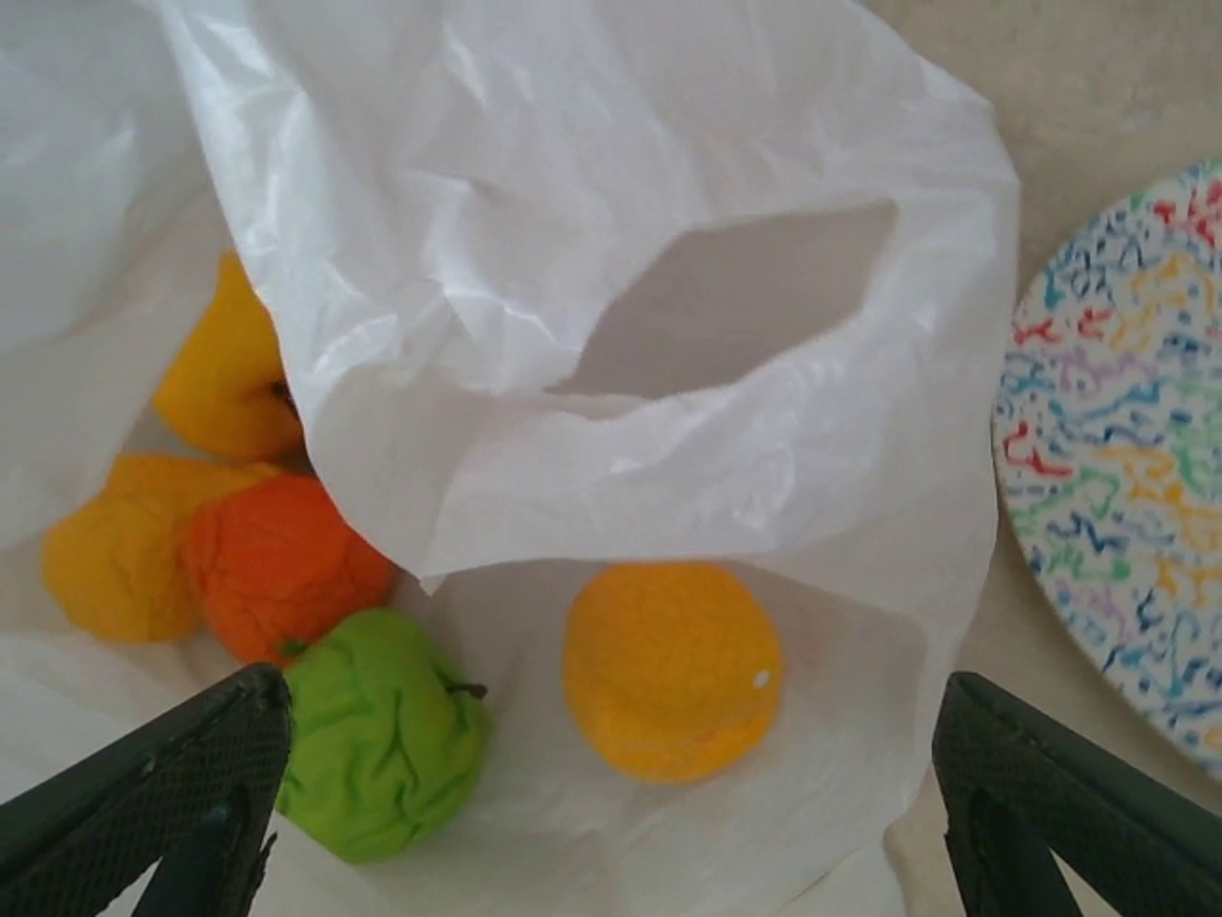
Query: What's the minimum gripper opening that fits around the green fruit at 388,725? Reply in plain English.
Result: Around 6.3 cm across.
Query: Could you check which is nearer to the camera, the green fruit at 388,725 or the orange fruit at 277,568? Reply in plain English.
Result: Closer: the green fruit
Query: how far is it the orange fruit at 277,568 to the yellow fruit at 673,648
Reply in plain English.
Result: Just about 12.7 cm.
